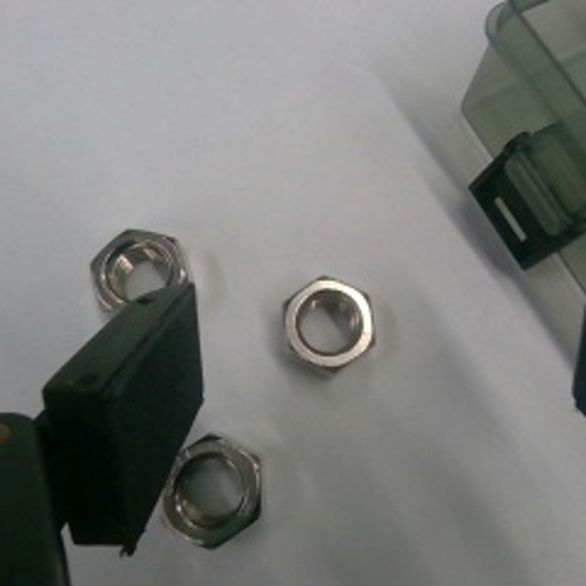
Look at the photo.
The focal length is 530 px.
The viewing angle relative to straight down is 15°.
